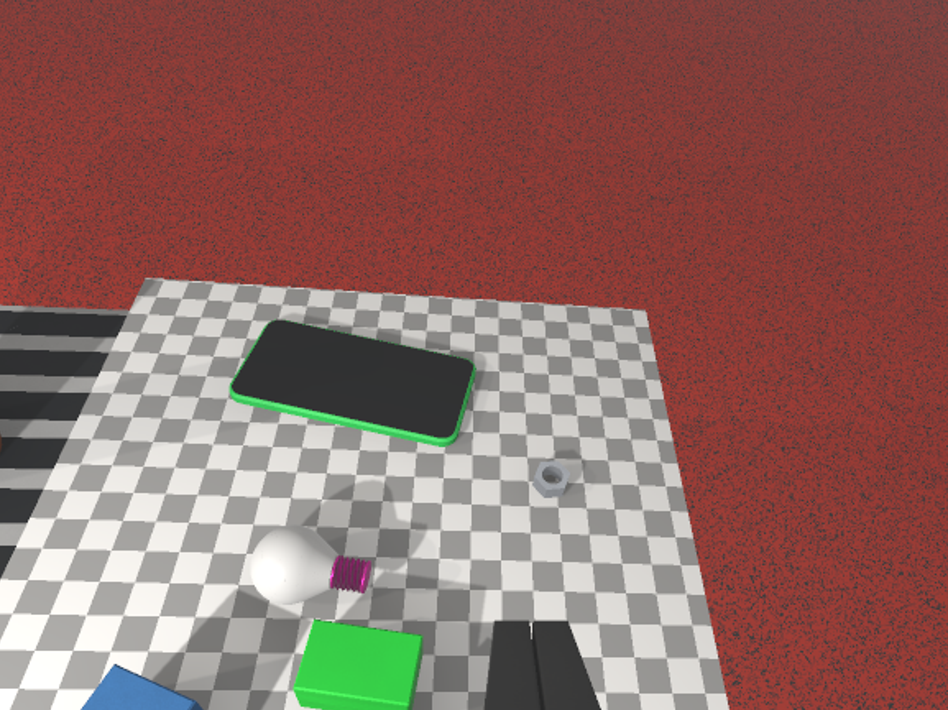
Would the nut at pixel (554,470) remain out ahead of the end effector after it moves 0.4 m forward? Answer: No
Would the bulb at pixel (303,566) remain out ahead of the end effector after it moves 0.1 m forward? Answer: Yes
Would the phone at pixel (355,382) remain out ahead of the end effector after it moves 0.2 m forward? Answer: Yes
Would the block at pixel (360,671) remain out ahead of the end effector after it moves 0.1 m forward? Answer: Yes
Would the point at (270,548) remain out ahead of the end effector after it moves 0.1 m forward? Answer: Yes
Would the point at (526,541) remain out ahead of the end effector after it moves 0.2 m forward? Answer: Yes
